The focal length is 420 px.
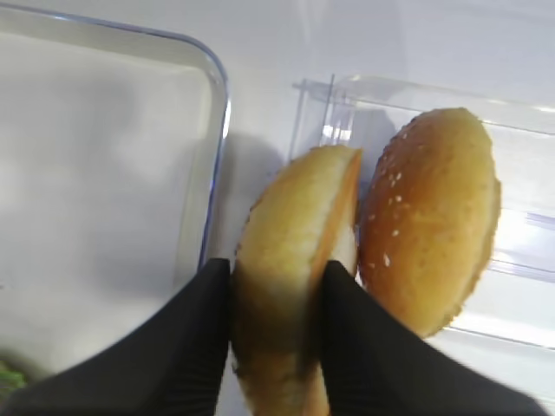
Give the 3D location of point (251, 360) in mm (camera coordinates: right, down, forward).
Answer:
(-7, 42, 109)

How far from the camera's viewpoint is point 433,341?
24.2 cm

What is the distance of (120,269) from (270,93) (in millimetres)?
137

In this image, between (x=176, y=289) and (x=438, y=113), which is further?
(x=176, y=289)

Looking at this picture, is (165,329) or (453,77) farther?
(453,77)

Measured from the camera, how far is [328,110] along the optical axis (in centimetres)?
23.6

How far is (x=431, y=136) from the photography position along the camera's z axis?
0.515 feet

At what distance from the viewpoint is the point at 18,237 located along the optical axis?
0.848ft

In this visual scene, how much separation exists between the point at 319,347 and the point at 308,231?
0.033m

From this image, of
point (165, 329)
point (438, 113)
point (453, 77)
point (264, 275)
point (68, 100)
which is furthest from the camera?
point (68, 100)

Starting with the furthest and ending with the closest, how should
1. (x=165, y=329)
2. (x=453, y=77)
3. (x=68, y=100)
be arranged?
(x=68, y=100) > (x=453, y=77) > (x=165, y=329)

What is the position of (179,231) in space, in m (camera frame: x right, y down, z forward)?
(-0.059, 0.022, 0.250)

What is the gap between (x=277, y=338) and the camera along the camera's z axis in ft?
0.342

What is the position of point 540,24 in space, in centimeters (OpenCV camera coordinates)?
(13.5, -8.8, 22.0)

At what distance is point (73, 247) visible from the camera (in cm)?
25.6

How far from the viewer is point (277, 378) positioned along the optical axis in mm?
107

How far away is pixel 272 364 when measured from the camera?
0.106m

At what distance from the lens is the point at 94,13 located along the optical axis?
24.2 centimetres

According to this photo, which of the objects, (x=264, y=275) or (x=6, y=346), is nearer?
(x=264, y=275)

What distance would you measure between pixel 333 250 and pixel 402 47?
0.151 m

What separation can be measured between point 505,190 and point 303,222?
6.64 inches

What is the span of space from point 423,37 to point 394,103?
3.7cm

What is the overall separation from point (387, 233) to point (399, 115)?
99 millimetres
